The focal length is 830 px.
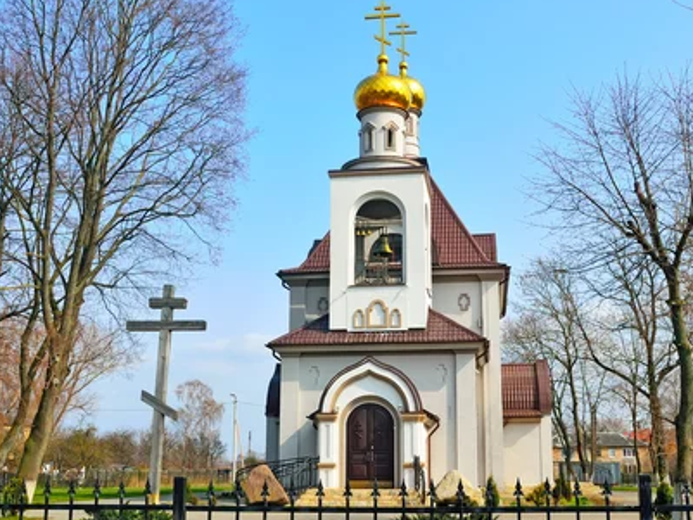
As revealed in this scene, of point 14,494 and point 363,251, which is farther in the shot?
point 363,251

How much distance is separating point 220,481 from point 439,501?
32095mm

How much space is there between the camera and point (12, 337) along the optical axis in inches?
978

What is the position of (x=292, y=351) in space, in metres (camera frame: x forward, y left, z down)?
(22.47, 1.44, 2.47)

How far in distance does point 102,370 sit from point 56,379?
1955 centimetres

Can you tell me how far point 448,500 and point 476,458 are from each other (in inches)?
283

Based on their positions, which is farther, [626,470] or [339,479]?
[626,470]

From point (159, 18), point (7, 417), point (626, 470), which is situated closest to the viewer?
point (159, 18)

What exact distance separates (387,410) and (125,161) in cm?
935

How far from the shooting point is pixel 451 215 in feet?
88.2

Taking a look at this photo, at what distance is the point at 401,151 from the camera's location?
25.9 m

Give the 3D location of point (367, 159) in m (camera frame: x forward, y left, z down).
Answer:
(25.35, -0.63, -3.03)

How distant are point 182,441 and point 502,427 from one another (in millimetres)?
40358

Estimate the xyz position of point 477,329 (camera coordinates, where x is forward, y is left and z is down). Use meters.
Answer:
(24.72, -3.90, 2.06)

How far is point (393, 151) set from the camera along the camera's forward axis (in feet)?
84.7

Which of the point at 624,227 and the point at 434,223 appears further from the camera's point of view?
the point at 434,223

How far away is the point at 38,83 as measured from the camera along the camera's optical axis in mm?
15729

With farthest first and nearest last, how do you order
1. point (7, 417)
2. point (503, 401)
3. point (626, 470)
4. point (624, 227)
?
point (626, 470)
point (7, 417)
point (503, 401)
point (624, 227)

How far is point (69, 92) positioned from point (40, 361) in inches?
205

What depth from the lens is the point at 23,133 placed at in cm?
1611

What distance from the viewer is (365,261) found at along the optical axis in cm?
2430

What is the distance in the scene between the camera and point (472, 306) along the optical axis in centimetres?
2497

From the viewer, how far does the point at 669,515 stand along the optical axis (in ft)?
46.6
